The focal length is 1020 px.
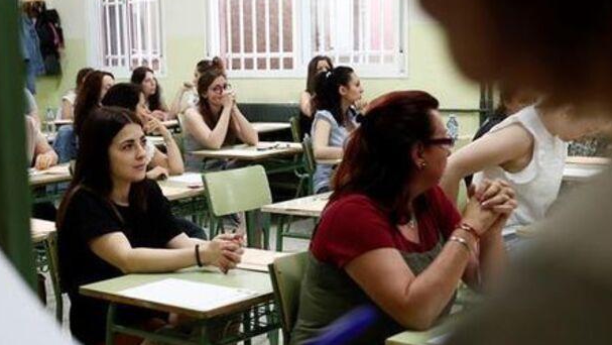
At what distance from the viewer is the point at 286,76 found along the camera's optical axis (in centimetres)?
968

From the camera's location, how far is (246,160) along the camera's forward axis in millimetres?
6979

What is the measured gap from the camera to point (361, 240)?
2.38 metres

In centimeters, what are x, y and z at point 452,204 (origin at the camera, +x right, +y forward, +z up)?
(39, 275, -9)

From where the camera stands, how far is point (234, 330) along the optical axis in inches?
125

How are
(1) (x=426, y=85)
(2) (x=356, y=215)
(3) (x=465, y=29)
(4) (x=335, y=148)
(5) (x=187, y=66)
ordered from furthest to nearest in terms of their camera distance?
(5) (x=187, y=66)
(1) (x=426, y=85)
(4) (x=335, y=148)
(2) (x=356, y=215)
(3) (x=465, y=29)

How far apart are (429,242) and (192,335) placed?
0.81 m

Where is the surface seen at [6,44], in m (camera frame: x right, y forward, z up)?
(-0.24, 0.83, 0.10)

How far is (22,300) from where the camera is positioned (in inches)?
24.3

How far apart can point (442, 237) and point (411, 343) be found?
1.32 feet

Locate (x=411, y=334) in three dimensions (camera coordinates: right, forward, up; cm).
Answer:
(25, 239, -38)

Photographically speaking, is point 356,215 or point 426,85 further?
point 426,85

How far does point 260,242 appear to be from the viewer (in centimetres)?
555

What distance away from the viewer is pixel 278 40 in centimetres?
978

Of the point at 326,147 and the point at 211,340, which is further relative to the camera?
the point at 326,147

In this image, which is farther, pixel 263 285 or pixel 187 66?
pixel 187 66

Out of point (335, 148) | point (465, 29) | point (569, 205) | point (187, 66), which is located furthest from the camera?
point (187, 66)

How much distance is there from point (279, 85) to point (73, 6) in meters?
2.87

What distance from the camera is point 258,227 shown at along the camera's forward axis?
5558 mm

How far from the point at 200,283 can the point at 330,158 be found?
3.06 metres

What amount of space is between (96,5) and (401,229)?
29.7 ft

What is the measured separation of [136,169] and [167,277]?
1.20 ft

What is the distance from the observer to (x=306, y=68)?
9.55 metres
